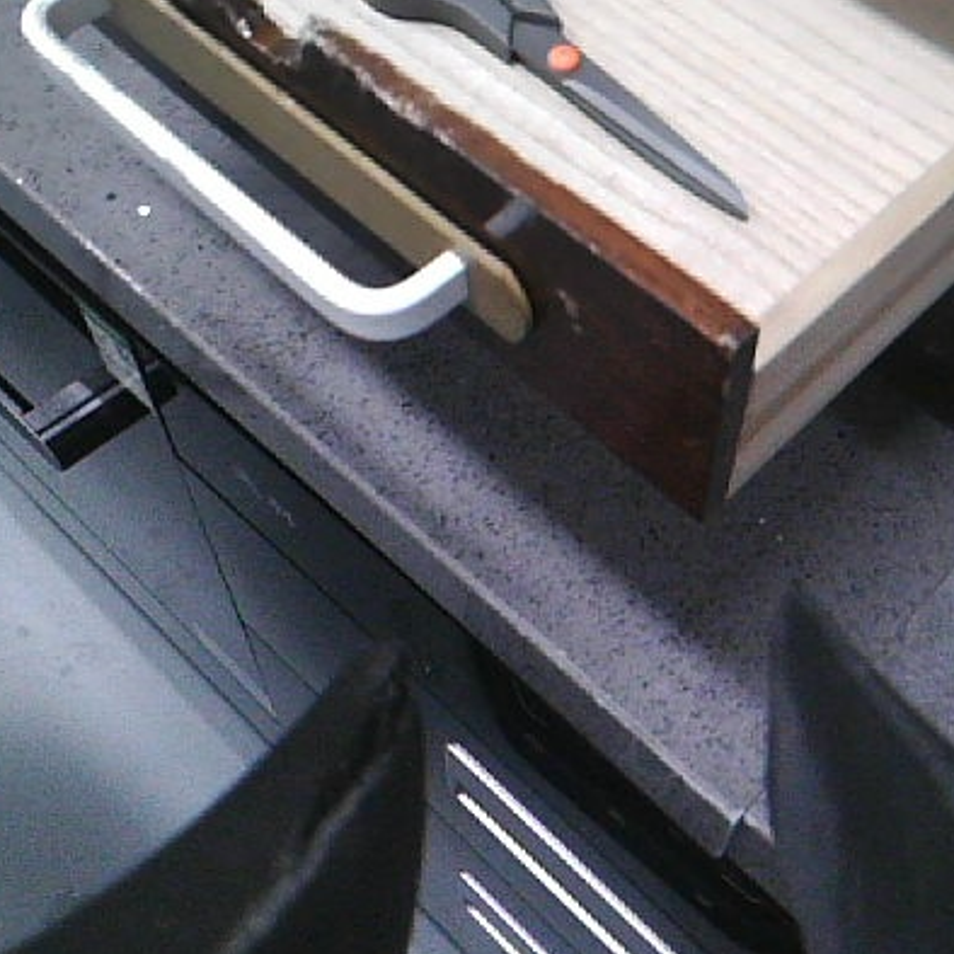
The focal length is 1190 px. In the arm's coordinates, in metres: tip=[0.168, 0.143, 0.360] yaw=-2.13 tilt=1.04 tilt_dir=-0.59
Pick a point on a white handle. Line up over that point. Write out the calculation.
White handle: at (369, 313)
Where the gripper would land: below the image
Gap right in the image ≈ -0.048 m
Gap up in the image ≈ 0.143 m
Image right, in the arm's axes = (cos(yaw), sin(yaw)) = (cos(-2.13), sin(-2.13)) = (-0.531, -0.848)
Image up, in the arm's axes = (-sin(yaw), cos(yaw)) = (0.848, -0.531)
Move = gap right · image right + gap up · image up = -0.048 · (-0.531, -0.848) + 0.143 · (0.848, -0.531) = (0.147, -0.035) m
Goal = tip + move = (0.168, 0.143) + (0.147, -0.035) = (0.315, 0.108) m
Distance to move = √(0.147² + (-0.035)²) = 0.151 m
Lined up already (within 0.02 m)? 0.151 ≥ 0.02, so no
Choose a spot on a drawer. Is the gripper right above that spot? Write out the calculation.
Drawer: at (880, 25)
Where the gripper would land: below the image
Gap right in the image ≈ 0.100 m
Gap up in the image ≈ 0.285 m
Image right, in the arm's axes = (cos(yaw), sin(yaw)) = (cos(-2.13), sin(-2.13)) = (-0.531, -0.848)
Image up, in the arm's axes = (-sin(yaw), cos(yaw)) = (0.848, -0.531)
Move = gap right · image right + gap up · image up = 0.100 · (-0.531, -0.848) + 0.285 · (0.848, -0.531) = (0.189, -0.236) m
Goal = tip + move = (0.168, 0.143) + (0.189, -0.236) = (0.357, -0.093) m
Distance to move = √(0.189² + (-0.236)²) = 0.302 m
Lined up (within 0.02 m)? 0.302 ≥ 0.02, so no
